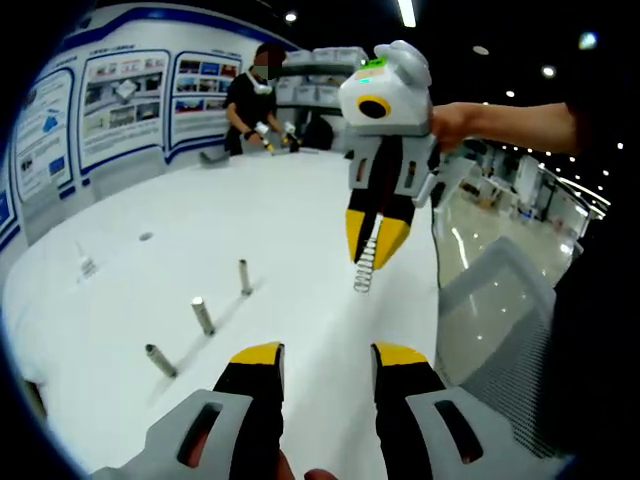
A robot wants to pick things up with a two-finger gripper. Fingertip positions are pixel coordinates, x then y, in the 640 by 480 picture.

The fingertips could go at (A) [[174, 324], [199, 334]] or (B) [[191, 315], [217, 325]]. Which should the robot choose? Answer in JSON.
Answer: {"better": "B", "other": "slips"}

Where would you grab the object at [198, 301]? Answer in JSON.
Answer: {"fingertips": [[190, 324], [217, 313]]}

